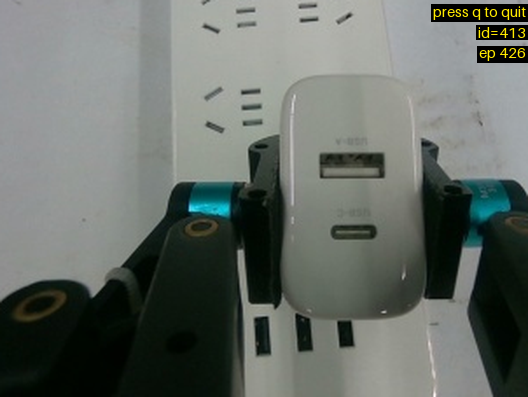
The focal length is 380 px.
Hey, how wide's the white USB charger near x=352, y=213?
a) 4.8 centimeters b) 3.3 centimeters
b)
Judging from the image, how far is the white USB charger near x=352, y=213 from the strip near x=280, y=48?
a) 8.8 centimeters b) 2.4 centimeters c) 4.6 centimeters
a)
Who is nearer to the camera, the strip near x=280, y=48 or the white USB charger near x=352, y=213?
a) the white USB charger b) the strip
a)
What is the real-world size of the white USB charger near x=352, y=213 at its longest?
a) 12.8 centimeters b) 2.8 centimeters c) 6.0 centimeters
c)
